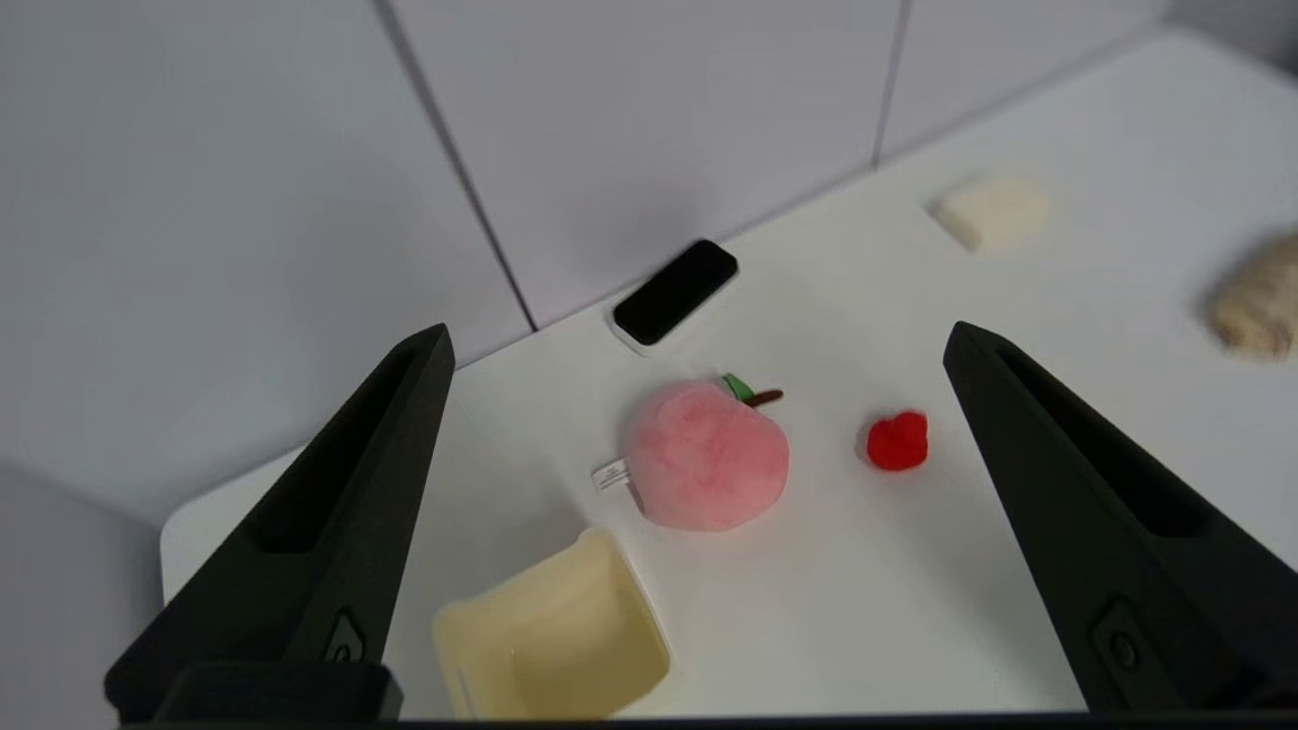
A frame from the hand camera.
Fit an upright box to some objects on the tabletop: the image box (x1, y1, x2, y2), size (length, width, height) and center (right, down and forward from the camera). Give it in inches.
- cream plastic container: [433, 529, 670, 720], [4.7, 3.3, 4.6], [-2.1, 7.4, 16.8] in
- pink plush peach: [627, 381, 789, 531], [4.5, 3.9, 3.2], [1.7, 3.2, 19.6] in
- red heart-shaped object: [865, 411, 928, 471], [1.6, 1.5, 1.2], [7.7, 2.5, 20.1] in

